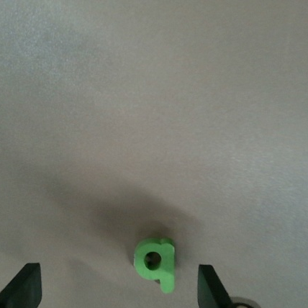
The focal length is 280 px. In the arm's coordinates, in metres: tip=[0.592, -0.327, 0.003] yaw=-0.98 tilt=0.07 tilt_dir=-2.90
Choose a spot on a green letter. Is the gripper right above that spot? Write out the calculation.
Green letter: pixel (156, 263)
Where the gripper would land: (120, 272)
Error right in the image ≈ 0.022 m
Error up in the image ≈ 0.008 m
Image right, in the arm's axes = (cos(yaw), sin(yaw)) = (cos(-0.98), sin(-0.98)) = (0.557, -0.830)
Image up, in the arm's axes = (-sin(yaw), cos(yaw)) = (0.830, 0.557)
Move = error right × image right + error up × image up = 0.022 × (0.557, -0.830) + 0.008 × (0.830, 0.557) = (0.019, -0.014) m
Target = tip + move = (0.592, -0.327) + (0.019, -0.014) = (0.611, -0.341) m
Length of the move = √(0.019² + (-0.014)²) = 0.024 m
Lined up (within 0.02 m)? 0.024 ≥ 0.02, so no
